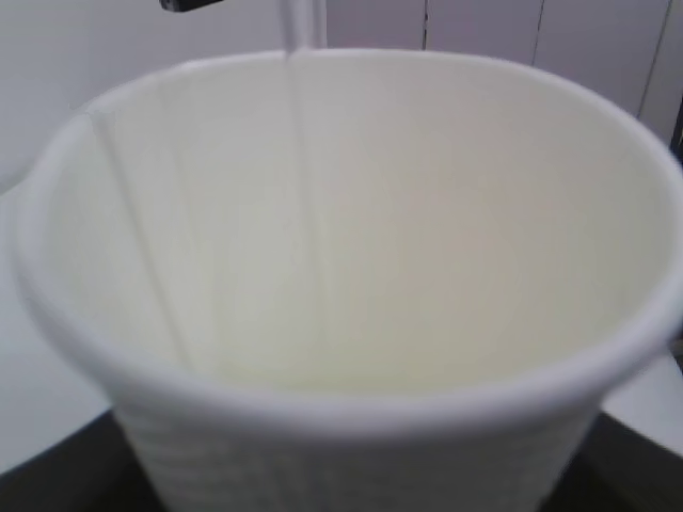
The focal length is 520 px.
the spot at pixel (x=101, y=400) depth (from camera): 310 millimetres
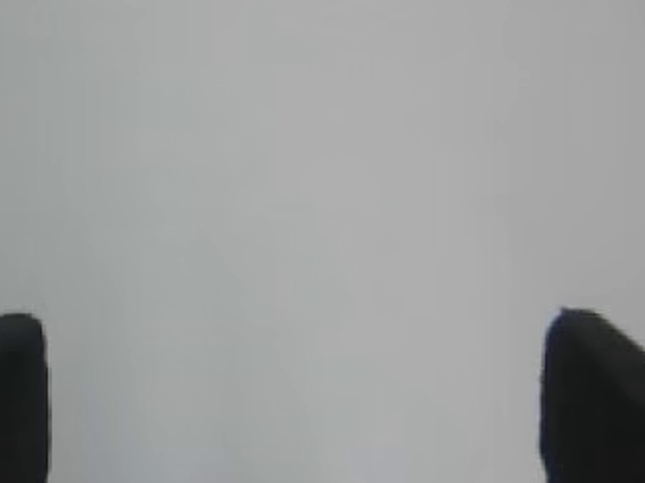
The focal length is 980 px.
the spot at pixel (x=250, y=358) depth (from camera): 389 millimetres
